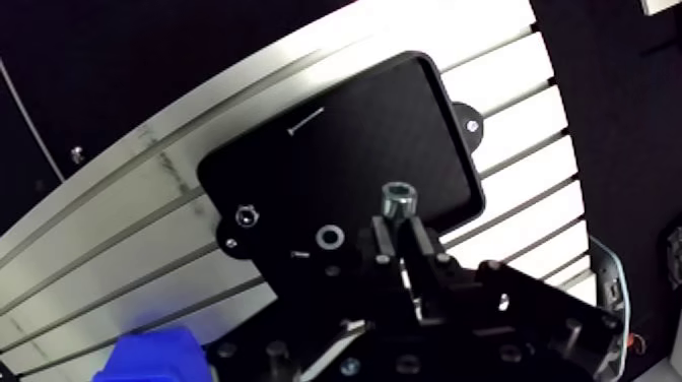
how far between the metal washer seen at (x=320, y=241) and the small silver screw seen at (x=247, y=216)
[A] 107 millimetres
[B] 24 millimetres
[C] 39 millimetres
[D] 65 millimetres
D
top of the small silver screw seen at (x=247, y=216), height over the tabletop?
15 millimetres
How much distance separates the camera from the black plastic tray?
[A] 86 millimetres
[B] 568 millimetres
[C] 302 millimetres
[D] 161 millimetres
C
